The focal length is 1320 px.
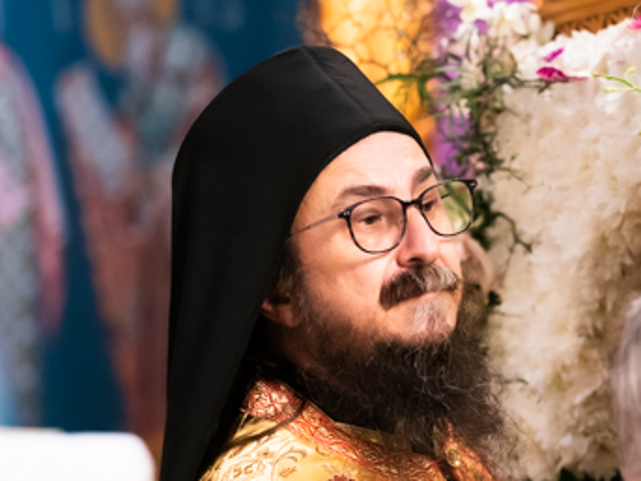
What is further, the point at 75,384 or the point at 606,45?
the point at 75,384

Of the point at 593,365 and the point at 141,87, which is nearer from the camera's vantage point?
the point at 593,365

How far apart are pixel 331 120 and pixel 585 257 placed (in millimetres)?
583

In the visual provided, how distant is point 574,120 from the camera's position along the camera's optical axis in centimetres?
229

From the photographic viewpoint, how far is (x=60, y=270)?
5639 mm

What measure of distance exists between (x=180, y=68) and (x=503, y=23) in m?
3.24

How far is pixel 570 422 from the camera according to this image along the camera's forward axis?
91.5 inches

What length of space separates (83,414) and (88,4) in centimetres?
173

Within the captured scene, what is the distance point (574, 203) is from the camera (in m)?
2.28

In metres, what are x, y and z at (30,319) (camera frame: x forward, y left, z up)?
(5.62, 1.22, -0.33)

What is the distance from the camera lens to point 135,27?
569 cm

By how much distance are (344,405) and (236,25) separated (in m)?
3.81

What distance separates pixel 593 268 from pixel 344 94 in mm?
583

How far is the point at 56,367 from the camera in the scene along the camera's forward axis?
5620 mm

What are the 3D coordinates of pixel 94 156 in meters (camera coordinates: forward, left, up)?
(5.68, 0.95, 0.35)

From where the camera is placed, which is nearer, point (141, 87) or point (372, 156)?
point (372, 156)

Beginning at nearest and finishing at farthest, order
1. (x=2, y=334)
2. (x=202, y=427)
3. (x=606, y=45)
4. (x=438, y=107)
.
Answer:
(x=202, y=427) < (x=606, y=45) < (x=438, y=107) < (x=2, y=334)

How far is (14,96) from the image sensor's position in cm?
570

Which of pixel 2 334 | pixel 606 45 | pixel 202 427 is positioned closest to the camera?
pixel 202 427

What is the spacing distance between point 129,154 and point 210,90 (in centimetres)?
44

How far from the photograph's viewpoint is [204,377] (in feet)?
5.98

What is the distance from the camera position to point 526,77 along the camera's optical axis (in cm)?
249

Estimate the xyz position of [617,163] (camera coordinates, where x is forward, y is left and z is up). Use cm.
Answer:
(214, -48, 12)
